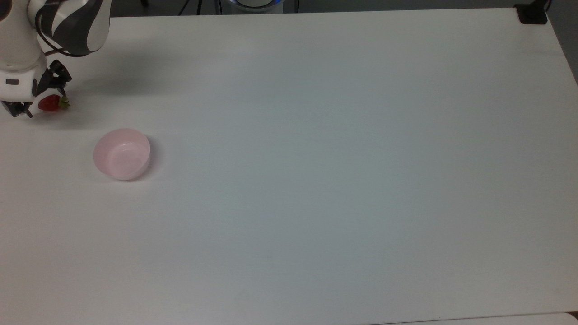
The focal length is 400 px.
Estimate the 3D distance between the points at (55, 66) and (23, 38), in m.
0.202
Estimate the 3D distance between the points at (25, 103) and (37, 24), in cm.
23.7
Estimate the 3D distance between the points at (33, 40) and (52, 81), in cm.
20.1
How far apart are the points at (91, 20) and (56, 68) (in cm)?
23.7
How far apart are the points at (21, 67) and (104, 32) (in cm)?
16.1
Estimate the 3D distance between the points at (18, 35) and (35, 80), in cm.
11.2
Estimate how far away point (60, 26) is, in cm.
69.3
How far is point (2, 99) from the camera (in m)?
0.738
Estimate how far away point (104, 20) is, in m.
0.724
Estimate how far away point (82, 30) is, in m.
0.698
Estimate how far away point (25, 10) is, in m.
0.689
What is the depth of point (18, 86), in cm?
74.1
